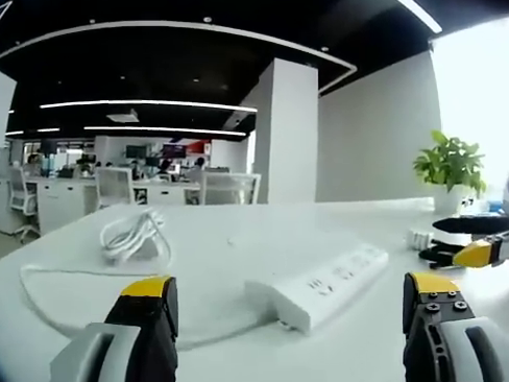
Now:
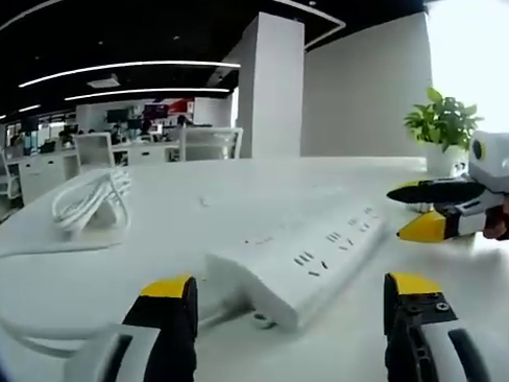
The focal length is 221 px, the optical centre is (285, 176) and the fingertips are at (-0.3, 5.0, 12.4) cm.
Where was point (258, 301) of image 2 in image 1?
[282, 311]
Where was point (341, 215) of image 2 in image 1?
[349, 254]
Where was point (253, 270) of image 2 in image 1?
[279, 289]
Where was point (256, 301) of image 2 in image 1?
[280, 311]
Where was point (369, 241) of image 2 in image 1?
[369, 273]
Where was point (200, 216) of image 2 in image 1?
[231, 254]
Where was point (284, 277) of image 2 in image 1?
[302, 294]
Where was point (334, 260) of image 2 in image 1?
[338, 286]
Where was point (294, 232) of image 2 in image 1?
[310, 267]
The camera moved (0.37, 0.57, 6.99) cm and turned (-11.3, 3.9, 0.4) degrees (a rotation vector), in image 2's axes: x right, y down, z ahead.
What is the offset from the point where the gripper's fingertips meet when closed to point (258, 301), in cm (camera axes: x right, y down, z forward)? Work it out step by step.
Match in image 1: (282, 311)
Lens distortion: too large to triangulate
Estimated depth: about 12.9 cm
Right of the camera: about -1.8 cm
Down from the camera: about 8.2 cm
Offset = (right, down, depth) - fingertips = (-1.8, 8.2, 12.9) - (-0.3, 5.0, 12.4) = (-1.5, 3.2, 0.5) cm
If I closed now, would that point be between the fingertips? no
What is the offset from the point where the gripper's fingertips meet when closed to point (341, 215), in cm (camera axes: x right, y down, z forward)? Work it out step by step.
Match in image 1: (349, 254)
Lens distortion: too large to triangulate
Estimated depth: about 23.6 cm
Right of the camera: about 6.2 cm
Down from the camera: about 4.3 cm
Offset = (right, down, depth) - fingertips = (6.2, 4.3, 23.6) - (-0.3, 5.0, 12.4) = (6.5, -0.7, 11.2) cm
If I closed now, would that point be between the fingertips? no
